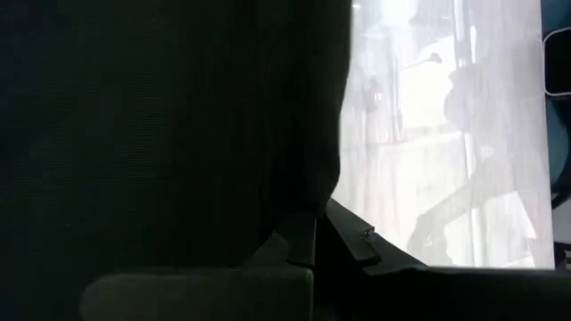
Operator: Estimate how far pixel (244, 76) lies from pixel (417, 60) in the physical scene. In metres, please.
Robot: 0.103 m
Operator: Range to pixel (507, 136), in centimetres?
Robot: 20.6 cm
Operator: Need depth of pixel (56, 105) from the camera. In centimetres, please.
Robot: 9.5 cm
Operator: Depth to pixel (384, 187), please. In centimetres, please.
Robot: 14.7 cm
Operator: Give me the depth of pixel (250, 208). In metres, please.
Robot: 0.119 m
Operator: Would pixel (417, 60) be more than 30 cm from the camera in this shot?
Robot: no
